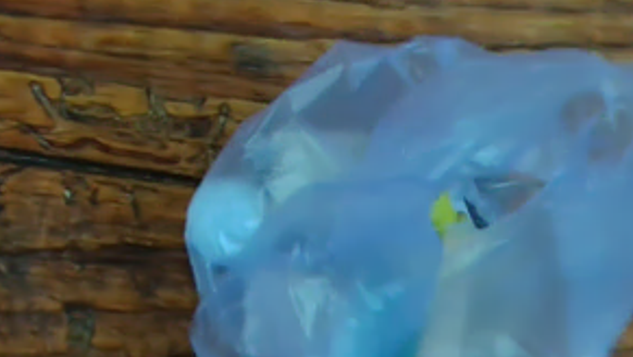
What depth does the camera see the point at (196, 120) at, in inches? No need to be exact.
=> 26 inches
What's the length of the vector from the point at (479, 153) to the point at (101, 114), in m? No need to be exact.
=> 0.25 meters
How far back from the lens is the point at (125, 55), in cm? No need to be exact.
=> 66 centimeters
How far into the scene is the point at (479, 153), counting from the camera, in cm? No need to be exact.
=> 58 centimeters
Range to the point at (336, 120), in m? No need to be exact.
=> 0.61 meters
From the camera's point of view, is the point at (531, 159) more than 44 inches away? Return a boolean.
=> false
